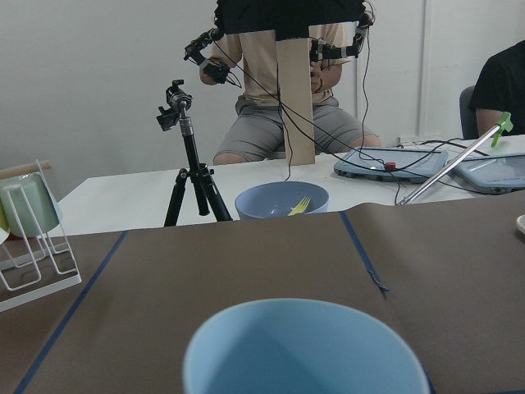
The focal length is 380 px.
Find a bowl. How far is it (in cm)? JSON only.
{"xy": [268, 200], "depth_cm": 86.5}
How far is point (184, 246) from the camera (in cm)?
62.9
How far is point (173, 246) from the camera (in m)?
0.633
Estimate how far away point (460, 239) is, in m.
0.570
